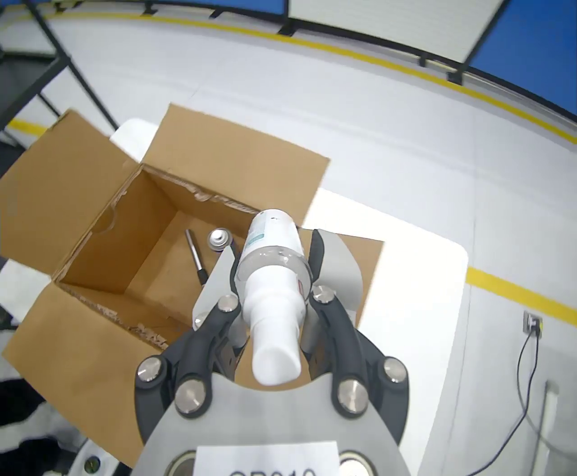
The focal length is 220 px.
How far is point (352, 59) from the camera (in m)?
1.73
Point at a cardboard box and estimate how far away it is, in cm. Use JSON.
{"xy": [99, 220], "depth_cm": 34.4}
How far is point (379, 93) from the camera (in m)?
1.58
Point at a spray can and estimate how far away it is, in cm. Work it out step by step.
Position in the image: (221, 237)
Edges: (208, 240), (232, 240)
Size in pixels = 232 − 208 = 24 px
Real size ≈ 4.4 cm
Depth = focal length × real size ÷ size in pixels = 220 × 4.4 ÷ 24 = 40.3 cm
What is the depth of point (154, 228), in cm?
46.2
